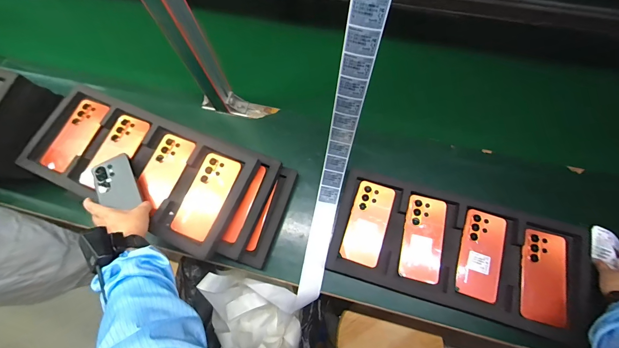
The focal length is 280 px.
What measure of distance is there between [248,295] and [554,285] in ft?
2.250

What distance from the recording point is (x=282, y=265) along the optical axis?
22.87 inches

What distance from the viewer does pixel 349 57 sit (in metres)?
0.372

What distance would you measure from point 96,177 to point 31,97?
0.923ft

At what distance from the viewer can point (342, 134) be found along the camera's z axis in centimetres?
50.5

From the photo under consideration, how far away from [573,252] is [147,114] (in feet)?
3.018

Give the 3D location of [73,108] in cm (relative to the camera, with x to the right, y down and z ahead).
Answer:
(-54.4, -15.0, 64.4)

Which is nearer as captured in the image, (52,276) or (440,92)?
(52,276)

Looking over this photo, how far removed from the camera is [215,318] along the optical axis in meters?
0.833

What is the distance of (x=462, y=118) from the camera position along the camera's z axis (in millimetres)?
1218

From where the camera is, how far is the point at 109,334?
291 millimetres

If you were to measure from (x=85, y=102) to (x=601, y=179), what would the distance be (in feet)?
3.912

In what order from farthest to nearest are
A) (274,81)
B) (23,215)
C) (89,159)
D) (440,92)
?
(440,92) → (274,81) → (23,215) → (89,159)

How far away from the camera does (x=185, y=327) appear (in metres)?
0.318

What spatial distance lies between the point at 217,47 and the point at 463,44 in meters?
0.891

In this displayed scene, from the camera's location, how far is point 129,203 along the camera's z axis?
54.2 cm

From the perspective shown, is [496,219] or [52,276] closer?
[496,219]

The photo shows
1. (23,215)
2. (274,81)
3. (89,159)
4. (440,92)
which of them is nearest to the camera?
(89,159)

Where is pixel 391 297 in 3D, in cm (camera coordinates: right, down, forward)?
(16.9, 25.4, 57.5)

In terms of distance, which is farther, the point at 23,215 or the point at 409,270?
the point at 23,215

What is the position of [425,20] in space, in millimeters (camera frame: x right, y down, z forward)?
(461, -611, 1108)

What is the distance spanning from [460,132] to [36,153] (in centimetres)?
143.1

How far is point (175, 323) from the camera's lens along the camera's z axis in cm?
30.6
